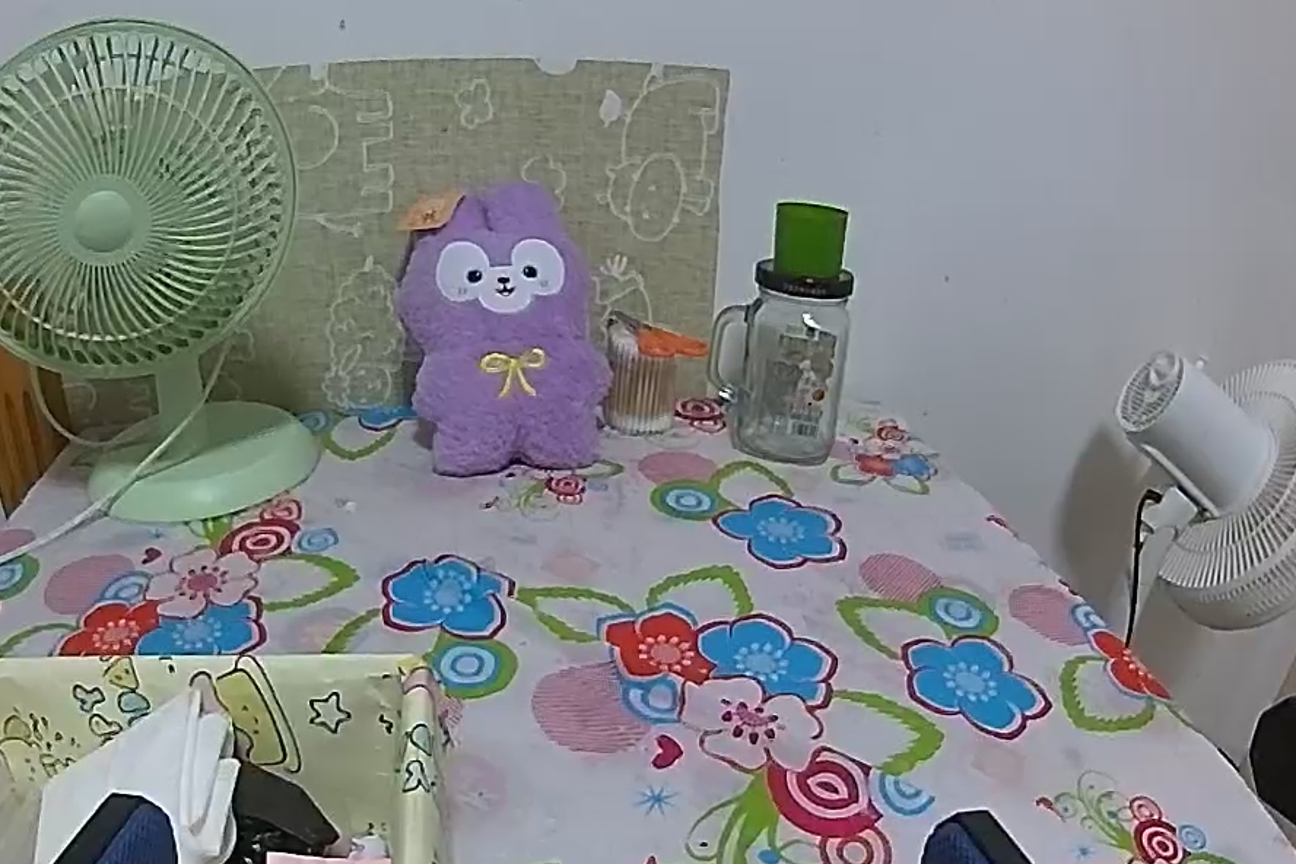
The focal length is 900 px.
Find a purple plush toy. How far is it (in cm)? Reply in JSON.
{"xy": [498, 346], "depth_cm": 60.2}
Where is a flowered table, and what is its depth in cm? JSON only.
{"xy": [826, 842], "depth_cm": 34.0}
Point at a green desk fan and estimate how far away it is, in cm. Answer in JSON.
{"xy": [118, 229], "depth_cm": 42.6}
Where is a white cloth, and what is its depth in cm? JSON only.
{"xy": [199, 769], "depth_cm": 24.9}
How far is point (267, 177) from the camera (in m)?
0.46
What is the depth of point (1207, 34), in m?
0.62
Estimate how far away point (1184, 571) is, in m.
0.71
